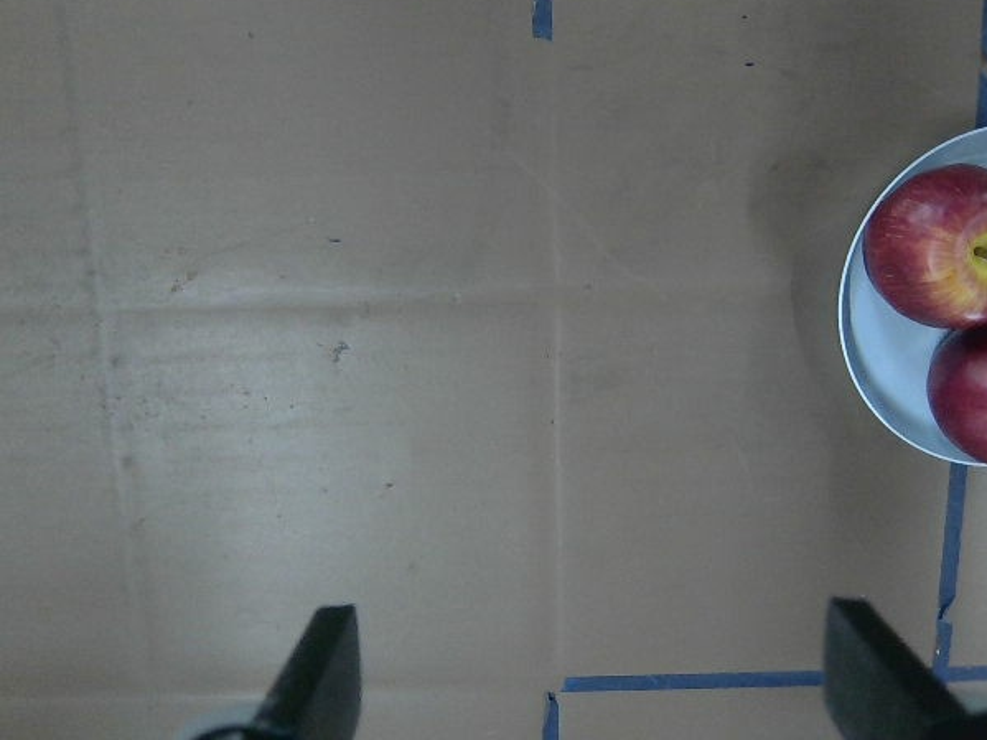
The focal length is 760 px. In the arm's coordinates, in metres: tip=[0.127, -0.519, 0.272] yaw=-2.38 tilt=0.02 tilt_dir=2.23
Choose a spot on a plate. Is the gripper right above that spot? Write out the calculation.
Plate: at (887, 348)
Where the gripper would land: (555, 395)
Error right in the picture ≈ 0.180 m
Error up in the picture ≈ 0.024 m
Picture right, in the arm's axes = (cos(yaw), sin(yaw)) = (cos(-2.38), sin(-2.38)) = (-0.724, -0.690)
Picture up, in the arm's axes = (-sin(yaw), cos(yaw)) = (0.690, -0.724)
Move = error right × picture right + error up × picture up = 0.180 × (-0.724, -0.690) + 0.024 × (0.690, -0.724) = (-0.114, -0.142) m
Goal = tip + move = (0.127, -0.519) + (-0.114, -0.142) = (0.013, -0.661) m
Distance to move = √((-0.114)² + (-0.142)²) = 0.182 m
Lined up (within 0.02 m)? 0.182 ≥ 0.02, so no
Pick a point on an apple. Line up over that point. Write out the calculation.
Apple: at (958, 244)
Where the gripper would land: (555, 395)
Error right in the picture ≈ 0.182 m
Error up in the picture ≈ 0.079 m
Picture right, in the arm's axes = (cos(yaw), sin(yaw)) = (cos(-2.38), sin(-2.38)) = (-0.724, -0.690)
Picture up, in the arm's axes = (-sin(yaw), cos(yaw)) = (0.690, -0.724)
Move = error right × picture right + error up × picture up = 0.182 × (-0.724, -0.690) + 0.079 × (0.690, -0.724) = (-0.077, -0.183) m
Goal = tip + move = (0.127, -0.519) + (-0.077, -0.183) = (0.050, -0.702) m
Distance to move = √((-0.077)² + (-0.183)²) = 0.199 m
Lined up already (within 0.02 m)? 0.199 ≥ 0.02, so no
